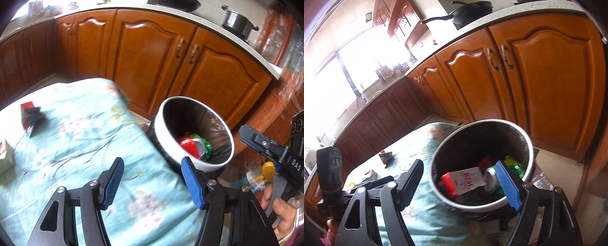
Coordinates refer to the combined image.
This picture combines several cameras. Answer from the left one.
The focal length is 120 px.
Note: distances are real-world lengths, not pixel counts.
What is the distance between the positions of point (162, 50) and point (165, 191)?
1.756 feet

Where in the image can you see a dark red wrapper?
(31, 119)

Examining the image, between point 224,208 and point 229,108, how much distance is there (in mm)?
581

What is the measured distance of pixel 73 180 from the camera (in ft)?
0.444

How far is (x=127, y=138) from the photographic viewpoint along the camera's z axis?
20.9cm

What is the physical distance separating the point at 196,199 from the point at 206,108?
0.267 metres

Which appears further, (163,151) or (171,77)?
(171,77)

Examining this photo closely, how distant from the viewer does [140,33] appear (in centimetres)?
45.9

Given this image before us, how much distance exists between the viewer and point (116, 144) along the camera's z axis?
0.196 meters

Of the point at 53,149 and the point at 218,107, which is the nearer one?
the point at 53,149

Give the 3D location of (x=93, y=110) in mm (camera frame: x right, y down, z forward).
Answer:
(-122, -27, 233)

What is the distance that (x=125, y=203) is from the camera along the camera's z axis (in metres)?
0.137

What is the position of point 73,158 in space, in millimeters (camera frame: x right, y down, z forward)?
(-123, 56, 158)

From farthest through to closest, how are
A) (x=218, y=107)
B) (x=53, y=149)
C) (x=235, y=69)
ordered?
1. (x=218, y=107)
2. (x=235, y=69)
3. (x=53, y=149)

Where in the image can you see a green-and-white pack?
(3, 159)

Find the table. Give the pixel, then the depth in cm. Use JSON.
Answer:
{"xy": [73, 135], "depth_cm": 18.4}

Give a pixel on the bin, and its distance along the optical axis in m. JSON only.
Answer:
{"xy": [197, 163], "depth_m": 0.189}

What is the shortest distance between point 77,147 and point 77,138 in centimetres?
1.8

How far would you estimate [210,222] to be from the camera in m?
0.040

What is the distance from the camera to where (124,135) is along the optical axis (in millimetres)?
212

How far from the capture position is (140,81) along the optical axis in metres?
0.633
